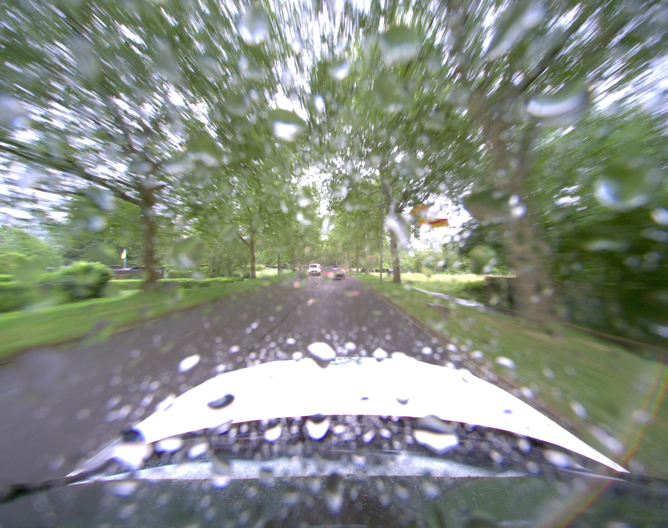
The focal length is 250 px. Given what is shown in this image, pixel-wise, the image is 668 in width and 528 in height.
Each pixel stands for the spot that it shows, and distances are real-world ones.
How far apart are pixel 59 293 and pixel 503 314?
86.2 ft

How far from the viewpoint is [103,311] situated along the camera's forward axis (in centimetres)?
782

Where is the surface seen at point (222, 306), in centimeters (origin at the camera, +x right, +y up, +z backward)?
(-445, -166, -954)

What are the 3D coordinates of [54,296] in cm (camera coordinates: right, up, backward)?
(-1939, -229, -1705)

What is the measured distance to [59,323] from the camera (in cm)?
602

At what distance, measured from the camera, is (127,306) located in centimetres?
857

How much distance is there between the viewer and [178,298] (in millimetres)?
10295

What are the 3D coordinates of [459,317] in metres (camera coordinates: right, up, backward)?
(3.08, -1.38, -6.35)

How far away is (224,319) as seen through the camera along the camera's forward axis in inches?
288

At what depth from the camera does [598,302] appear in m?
10.8

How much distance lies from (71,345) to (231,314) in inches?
137

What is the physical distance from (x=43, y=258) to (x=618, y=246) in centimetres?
5806

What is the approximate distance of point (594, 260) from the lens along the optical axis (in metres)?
8.82

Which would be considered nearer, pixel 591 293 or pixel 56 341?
pixel 56 341

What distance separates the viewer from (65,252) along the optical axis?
154ft

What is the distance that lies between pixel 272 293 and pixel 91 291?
16980mm

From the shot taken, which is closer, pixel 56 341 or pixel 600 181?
pixel 56 341

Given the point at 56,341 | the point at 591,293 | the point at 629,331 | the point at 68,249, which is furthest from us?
the point at 68,249

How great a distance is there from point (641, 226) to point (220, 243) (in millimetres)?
31823

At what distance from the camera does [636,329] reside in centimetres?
908

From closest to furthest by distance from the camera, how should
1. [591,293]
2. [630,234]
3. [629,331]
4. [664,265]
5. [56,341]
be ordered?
[56,341] → [664,265] → [630,234] → [629,331] → [591,293]

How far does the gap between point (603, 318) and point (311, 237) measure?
3858 centimetres
